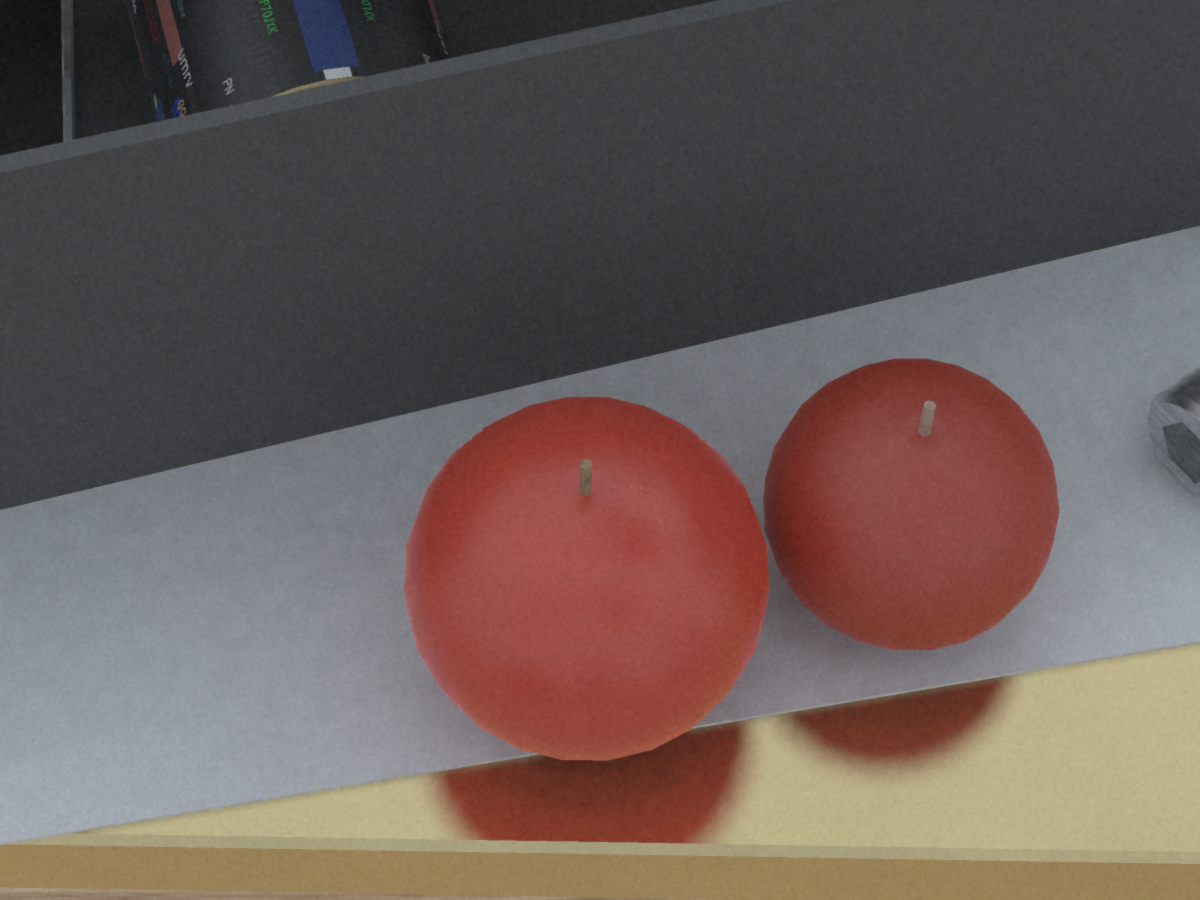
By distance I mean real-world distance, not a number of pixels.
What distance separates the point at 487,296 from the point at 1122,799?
0.602 feet

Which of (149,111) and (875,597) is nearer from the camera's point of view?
(875,597)

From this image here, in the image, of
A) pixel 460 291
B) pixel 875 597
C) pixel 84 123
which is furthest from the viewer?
pixel 84 123

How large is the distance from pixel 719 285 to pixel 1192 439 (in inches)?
4.67

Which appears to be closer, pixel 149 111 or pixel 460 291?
pixel 460 291

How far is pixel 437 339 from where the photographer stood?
60.0 cm

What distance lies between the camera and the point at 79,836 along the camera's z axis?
565 mm

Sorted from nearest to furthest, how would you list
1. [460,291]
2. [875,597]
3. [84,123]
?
[875,597] → [460,291] → [84,123]

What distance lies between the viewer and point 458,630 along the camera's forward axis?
52.9 cm

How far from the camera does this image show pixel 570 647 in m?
0.519

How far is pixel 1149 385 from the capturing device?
62.7cm

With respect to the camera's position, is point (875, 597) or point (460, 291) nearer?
point (875, 597)

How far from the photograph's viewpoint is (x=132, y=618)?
59.2 centimetres

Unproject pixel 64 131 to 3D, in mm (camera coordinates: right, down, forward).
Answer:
(-137, -82, 655)

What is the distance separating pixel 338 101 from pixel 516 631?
0.114 meters

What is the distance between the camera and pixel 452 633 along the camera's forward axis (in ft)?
1.739

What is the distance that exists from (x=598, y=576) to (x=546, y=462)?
0.092ft

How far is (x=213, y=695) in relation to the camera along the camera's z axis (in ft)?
1.908

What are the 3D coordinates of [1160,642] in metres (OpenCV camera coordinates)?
(0.129, 0.044, 0.589)

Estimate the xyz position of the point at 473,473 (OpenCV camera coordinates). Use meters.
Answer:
(-0.026, 0.005, 0.535)

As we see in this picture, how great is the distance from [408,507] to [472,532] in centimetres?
8.3

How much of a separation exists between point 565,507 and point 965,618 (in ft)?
0.311

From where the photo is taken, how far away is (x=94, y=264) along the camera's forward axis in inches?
21.33
